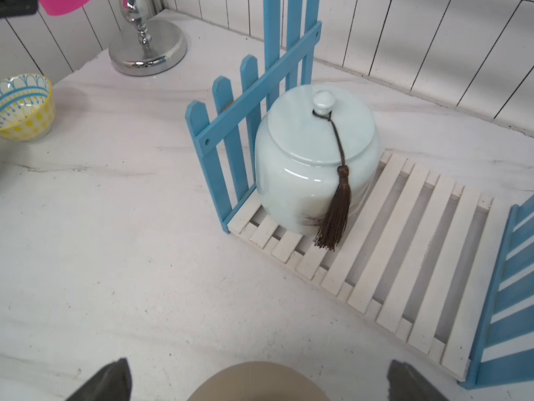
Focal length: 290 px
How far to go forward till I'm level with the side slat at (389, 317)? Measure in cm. 16.8cm
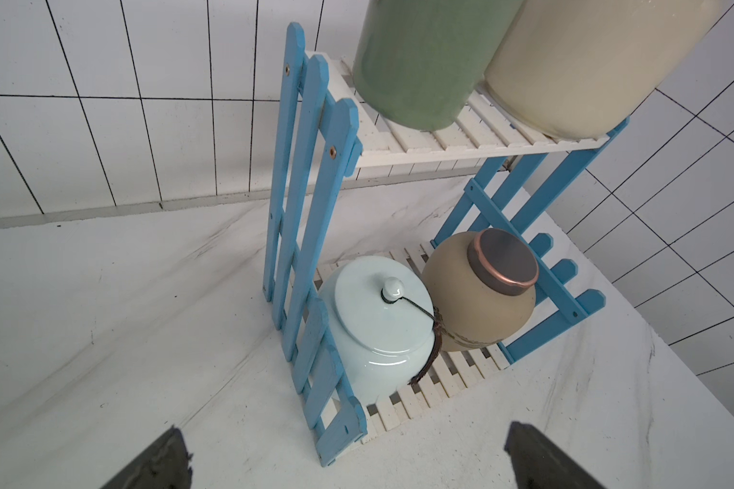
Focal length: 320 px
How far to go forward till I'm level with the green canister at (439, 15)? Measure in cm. 12.9cm
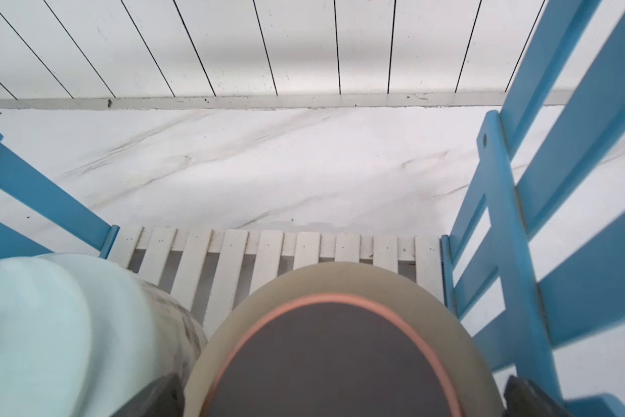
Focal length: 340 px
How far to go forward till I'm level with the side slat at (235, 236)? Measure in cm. 18.2cm
